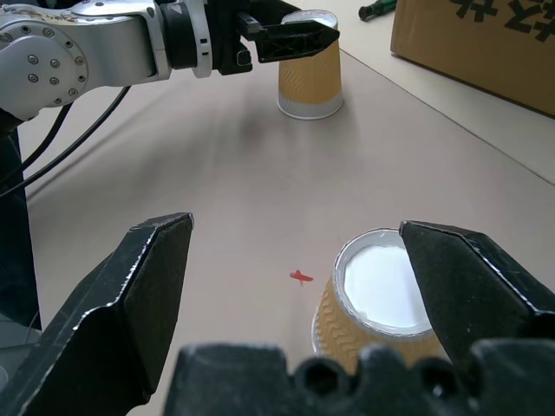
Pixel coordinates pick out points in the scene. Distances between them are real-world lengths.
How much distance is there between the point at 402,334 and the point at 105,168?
11.60 inches

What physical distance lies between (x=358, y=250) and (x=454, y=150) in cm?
21.2

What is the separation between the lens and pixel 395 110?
0.354m

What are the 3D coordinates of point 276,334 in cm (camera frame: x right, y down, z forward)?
(0.2, 8.1, 21.6)

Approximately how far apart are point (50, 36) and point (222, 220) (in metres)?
0.168

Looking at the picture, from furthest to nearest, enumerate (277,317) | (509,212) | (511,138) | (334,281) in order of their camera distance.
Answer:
(511,138) → (509,212) → (277,317) → (334,281)

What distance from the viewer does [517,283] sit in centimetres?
6.2

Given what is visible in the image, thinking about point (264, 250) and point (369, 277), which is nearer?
point (369, 277)

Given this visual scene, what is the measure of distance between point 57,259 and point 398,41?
0.418m

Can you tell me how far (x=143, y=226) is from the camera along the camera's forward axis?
77mm

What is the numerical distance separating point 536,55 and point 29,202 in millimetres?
474

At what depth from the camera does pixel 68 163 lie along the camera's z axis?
329mm

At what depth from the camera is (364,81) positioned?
39.2 cm

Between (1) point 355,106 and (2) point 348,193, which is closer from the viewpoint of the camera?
(2) point 348,193

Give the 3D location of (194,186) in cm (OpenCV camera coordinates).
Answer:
(-6.9, -1.8, 30.0)

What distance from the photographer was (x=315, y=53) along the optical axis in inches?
11.17

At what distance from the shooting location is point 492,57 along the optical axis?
0.336 metres

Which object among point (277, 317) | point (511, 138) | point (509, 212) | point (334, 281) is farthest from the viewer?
point (511, 138)

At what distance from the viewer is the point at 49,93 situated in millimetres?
234

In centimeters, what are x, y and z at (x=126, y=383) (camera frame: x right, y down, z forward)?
(-2.8, 3.3, 6.4)

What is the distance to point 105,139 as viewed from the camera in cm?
34.8

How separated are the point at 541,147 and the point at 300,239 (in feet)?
0.782

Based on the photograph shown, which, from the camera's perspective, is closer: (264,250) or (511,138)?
(264,250)
